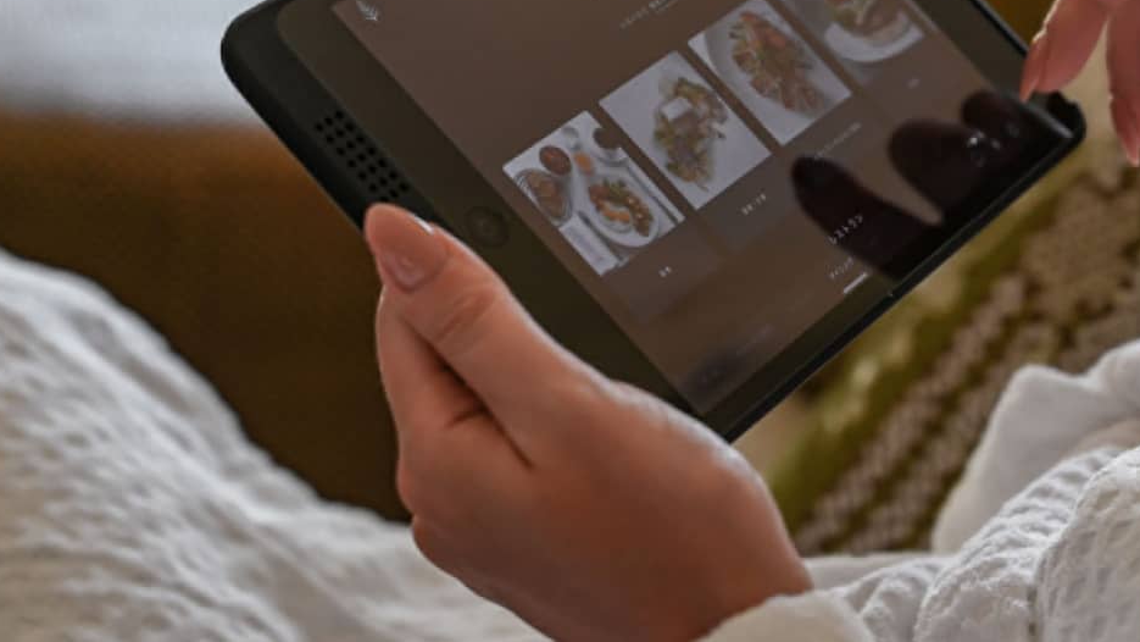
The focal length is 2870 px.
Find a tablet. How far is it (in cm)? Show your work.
Position in the image: (663, 92)
Endpoints: (238, 25), (1066, 151)
Apparent size = √((1066 − 238)² + (151 − 25)²) = 838 px
True size ≈ 19.5 cm
Distance from the camera = focal length × true size / apparent size = 2870 × 19.5 / 838 = 66.8 cm
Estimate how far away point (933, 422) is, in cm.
83.0
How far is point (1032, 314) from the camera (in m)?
0.81
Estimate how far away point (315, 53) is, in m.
0.63
